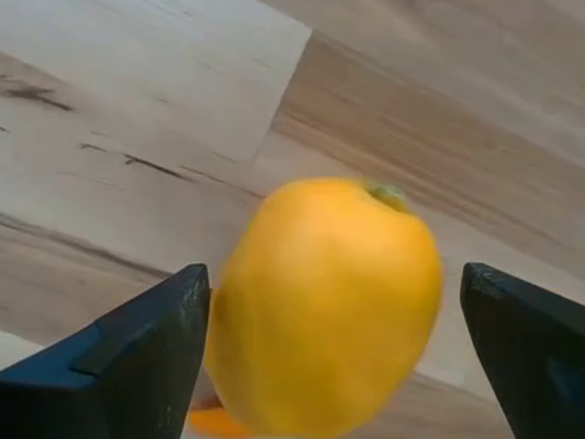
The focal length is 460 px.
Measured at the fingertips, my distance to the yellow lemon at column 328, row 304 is 0.5 in.
